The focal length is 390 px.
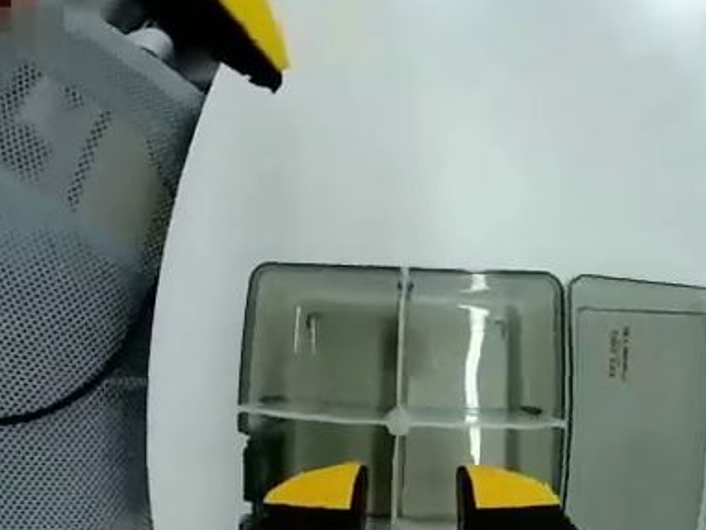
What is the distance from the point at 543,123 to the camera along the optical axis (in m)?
0.201

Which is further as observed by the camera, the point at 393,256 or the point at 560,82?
the point at 560,82

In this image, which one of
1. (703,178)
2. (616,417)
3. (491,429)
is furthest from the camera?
(703,178)

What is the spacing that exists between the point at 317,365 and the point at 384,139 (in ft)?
0.409

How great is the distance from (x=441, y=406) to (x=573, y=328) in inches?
2.66

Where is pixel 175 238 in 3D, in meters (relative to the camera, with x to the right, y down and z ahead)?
(-0.103, -0.017, 0.210)

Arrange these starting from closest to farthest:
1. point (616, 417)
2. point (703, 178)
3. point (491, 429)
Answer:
1. point (616, 417)
2. point (491, 429)
3. point (703, 178)

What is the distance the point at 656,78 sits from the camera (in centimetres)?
20.4

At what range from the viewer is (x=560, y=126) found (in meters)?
0.199

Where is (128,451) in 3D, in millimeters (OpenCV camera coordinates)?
(-146, 113, 199)

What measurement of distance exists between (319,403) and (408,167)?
0.127 meters

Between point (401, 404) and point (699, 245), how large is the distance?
0.655 ft

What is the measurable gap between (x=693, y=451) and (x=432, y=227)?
17.9 cm

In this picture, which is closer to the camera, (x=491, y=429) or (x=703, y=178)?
(x=491, y=429)

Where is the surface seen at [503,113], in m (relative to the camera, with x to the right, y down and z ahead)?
(0.085, -0.090, 0.206)

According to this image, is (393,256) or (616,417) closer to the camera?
(616,417)

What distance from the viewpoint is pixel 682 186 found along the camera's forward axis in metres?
0.178

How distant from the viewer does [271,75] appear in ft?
0.248

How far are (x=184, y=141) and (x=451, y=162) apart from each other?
17.5 centimetres

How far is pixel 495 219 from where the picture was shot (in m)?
0.187

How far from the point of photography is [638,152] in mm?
188

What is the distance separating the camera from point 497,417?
0.156m

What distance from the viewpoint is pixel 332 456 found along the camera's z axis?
163mm
